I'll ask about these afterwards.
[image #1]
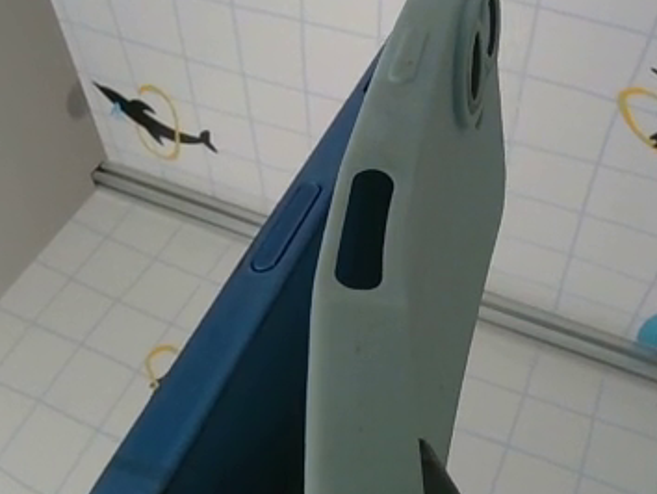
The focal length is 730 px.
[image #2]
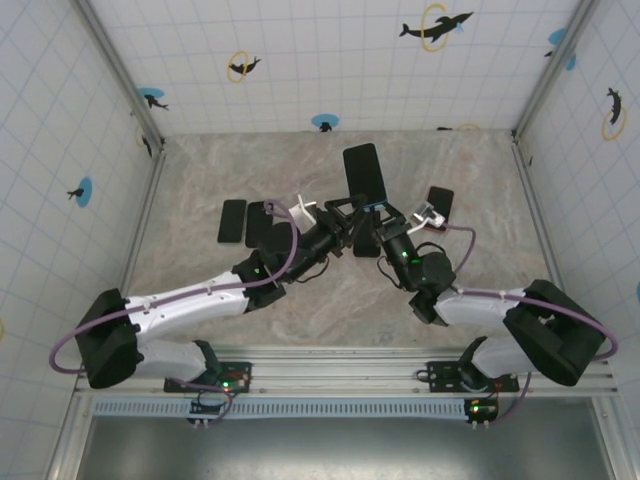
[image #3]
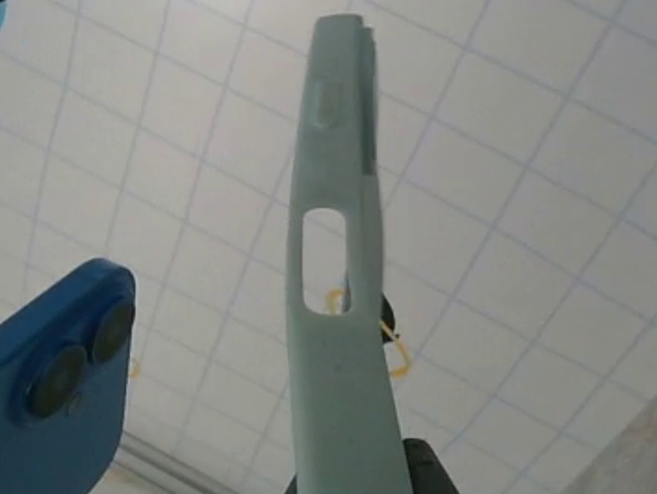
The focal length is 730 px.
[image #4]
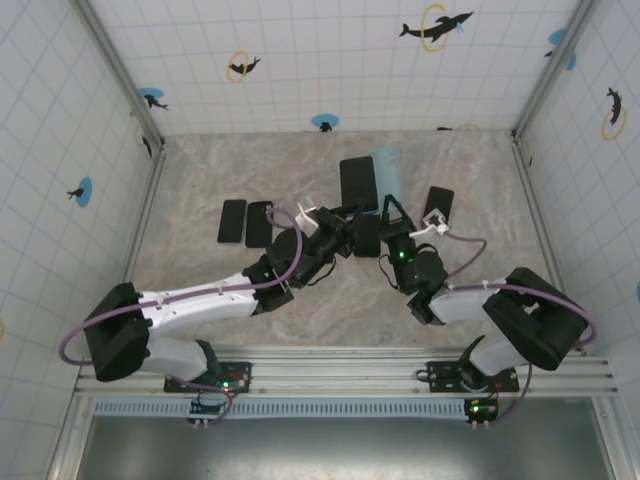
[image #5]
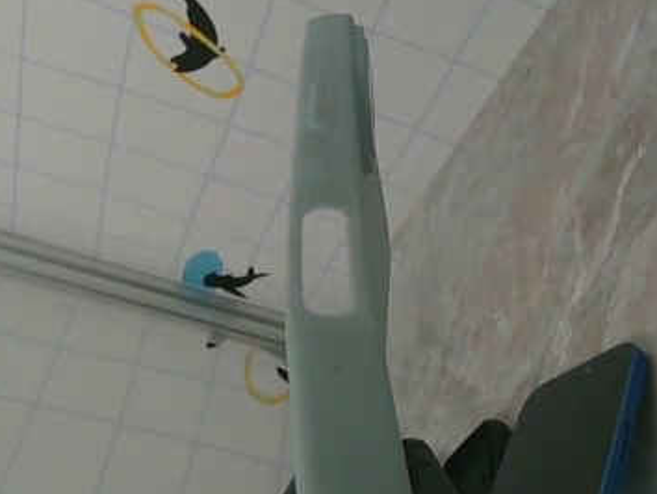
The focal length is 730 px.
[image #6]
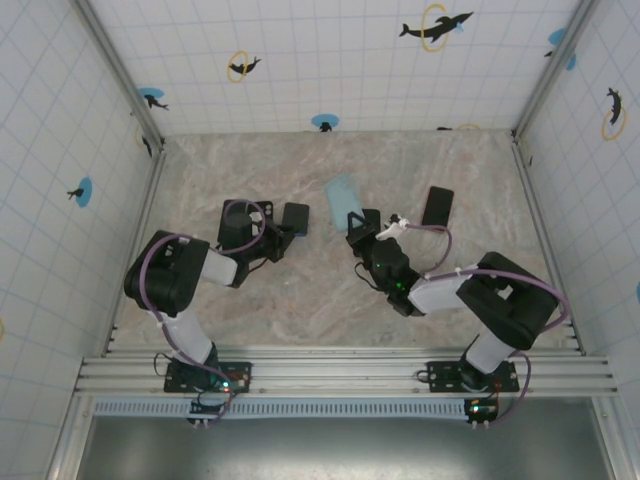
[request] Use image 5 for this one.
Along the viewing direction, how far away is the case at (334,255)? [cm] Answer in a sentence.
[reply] It's 9.4 cm away.
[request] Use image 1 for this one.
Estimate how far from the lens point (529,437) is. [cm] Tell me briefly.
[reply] Estimated at 81.4 cm.
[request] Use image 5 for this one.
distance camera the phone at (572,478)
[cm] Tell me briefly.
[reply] Approximately 28.0 cm.
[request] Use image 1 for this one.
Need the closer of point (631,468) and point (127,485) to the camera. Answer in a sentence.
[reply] It looks like point (127,485) is nearer.
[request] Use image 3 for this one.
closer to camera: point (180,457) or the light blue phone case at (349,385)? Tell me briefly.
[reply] Looks like the light blue phone case at (349,385).
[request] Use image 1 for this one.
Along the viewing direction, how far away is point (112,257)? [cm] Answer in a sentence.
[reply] I'd say 99.3 cm.
